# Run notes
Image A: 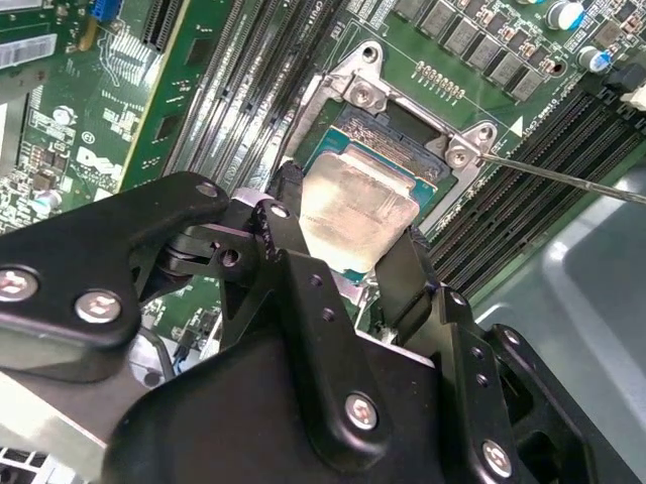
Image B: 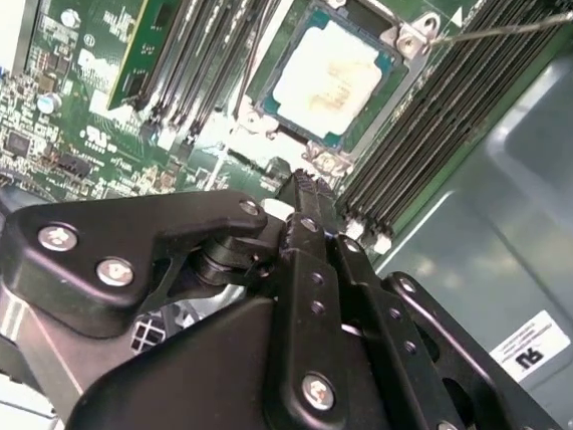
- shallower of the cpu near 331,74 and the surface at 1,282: surface at 1,282
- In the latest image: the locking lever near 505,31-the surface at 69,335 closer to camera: surface at 69,335
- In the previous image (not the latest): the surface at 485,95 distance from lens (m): 0.151
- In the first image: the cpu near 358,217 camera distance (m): 0.145
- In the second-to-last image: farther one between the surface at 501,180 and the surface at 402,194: surface at 501,180
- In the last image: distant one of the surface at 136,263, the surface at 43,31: surface at 43,31
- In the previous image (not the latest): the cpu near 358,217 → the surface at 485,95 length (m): 0.068
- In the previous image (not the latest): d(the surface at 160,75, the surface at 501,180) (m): 0.137
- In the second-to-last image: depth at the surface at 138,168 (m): 0.145
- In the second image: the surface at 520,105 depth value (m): 0.208
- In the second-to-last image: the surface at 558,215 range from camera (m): 0.177
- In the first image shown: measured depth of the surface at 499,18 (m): 0.136
